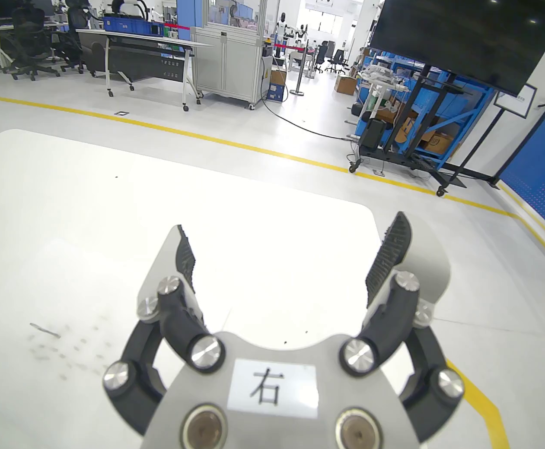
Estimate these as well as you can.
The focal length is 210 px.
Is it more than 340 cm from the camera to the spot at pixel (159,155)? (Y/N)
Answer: N
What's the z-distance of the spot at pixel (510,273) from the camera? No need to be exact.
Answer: 138 cm
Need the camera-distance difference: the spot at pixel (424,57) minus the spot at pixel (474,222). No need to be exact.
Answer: -31 cm
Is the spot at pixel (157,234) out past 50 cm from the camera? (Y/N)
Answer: N
